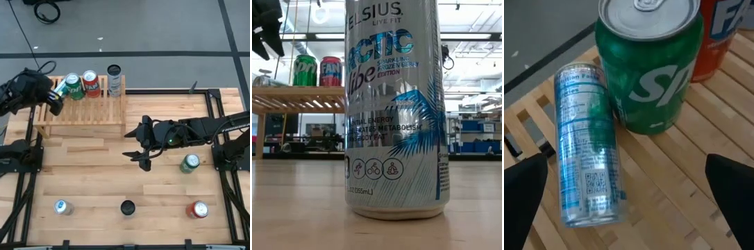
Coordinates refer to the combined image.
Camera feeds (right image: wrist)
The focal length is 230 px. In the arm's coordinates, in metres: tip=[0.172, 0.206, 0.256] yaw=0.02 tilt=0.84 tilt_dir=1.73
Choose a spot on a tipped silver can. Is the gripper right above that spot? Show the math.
Tipped silver can: at (587, 166)
Where the gripper would land: (641, 201)
Error right in the picture ≈ -0.036 m
Error up in the picture ≈ 0.017 m
Picture right, in the arm's axes = (cos(yaw), sin(yaw)) = (cos(0.02), sin(0.02)) = (1.000, 0.020)
Picture up, in the arm's axes = (-sin(yaw), cos(yaw)) = (-0.020, 1.000)
Move = error right * picture right + error up * picture up = -0.036 * (1.000, 0.020) + 0.017 * (-0.020, 1.000) = (-0.036, 0.016) m
New position = tip + move = (0.172, 0.206) + (-0.036, 0.016) = (0.136, 0.222) m
Distance to move = sqrt((-0.036)^2 + 0.016^2) = 0.039 m
Lined up (within 0.02 m)? 0.039 >= 0.02, so no
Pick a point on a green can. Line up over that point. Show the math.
Green can: at (655, 62)
Where the gripper would land: (641, 201)
Error right in the picture ≈ 0.016 m
Error up in the picture ≈ 0.051 m
Picture right, in the arm's axes = (cos(yaw), sin(yaw)) = (cos(0.02), sin(0.02)) = (1.000, 0.020)
Picture up, in the arm's axes = (-sin(yaw), cos(yaw)) = (-0.020, 1.000)
Move = error right * picture right + error up * picture up = 0.016 * (1.000, 0.020) + 0.051 * (-0.020, 1.000) = (0.015, 0.051) m
New position = tip + move = (0.172, 0.206) + (0.015, 0.051) = (0.187, 0.257) m
Distance to move = sqrt(0.015^2 + 0.051^2) = 0.053 m
Already lined up (within 0.02 m)? 0.053 >= 0.02, so no
